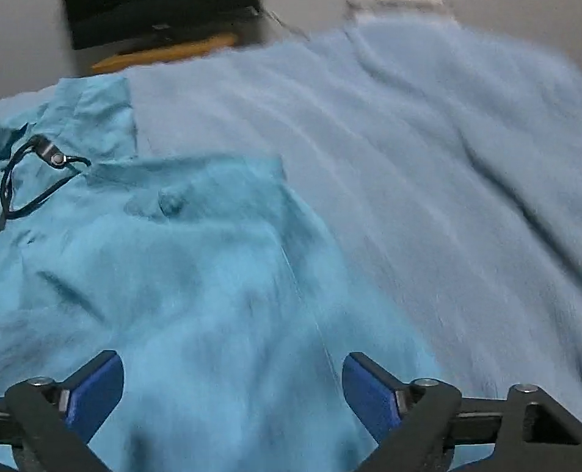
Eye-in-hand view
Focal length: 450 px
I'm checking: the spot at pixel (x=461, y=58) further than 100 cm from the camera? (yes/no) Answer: no
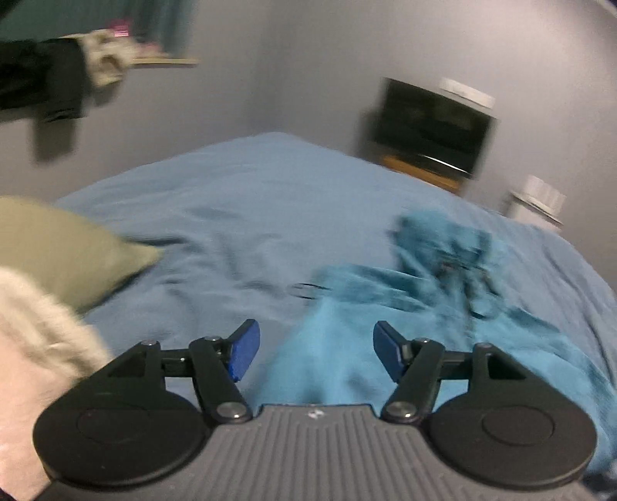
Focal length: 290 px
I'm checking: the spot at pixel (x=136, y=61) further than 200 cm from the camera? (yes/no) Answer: no
